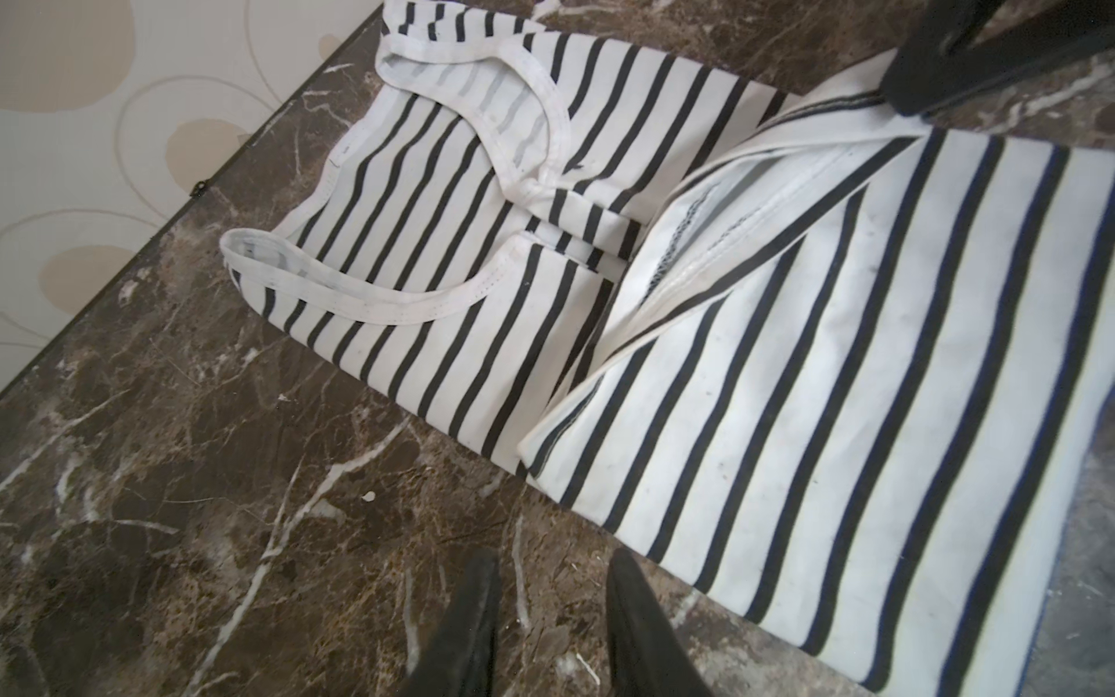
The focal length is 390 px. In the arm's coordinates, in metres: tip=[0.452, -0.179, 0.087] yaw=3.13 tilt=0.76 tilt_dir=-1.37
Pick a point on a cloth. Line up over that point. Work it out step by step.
Cloth: pixel (810, 398)
Going straight down, the gripper lands at: (588, 524)
Offset right in the picture ≈ 0.090 m
Offset up in the picture ≈ 0.046 m
Picture right, in the arm's axes = (cos(yaw), sin(yaw)) = (cos(3.13), sin(3.13)) = (-1.000, 0.012)
Picture up, in the arm's axes = (-sin(yaw), cos(yaw)) = (-0.012, -1.000)
Move = offset right × picture right + offset up × picture up = 0.090 × (-1.000, 0.012) + 0.046 × (-0.012, -1.000) = (-0.091, -0.045) m
Target = tip + move = (0.452, -0.179) + (-0.091, -0.045) = (0.361, -0.224) m
Length of the move = √((-0.091)² + (-0.045)²) = 0.102 m
Lined up before the move (within 0.02 m)? 0.102 ≥ 0.02, so no
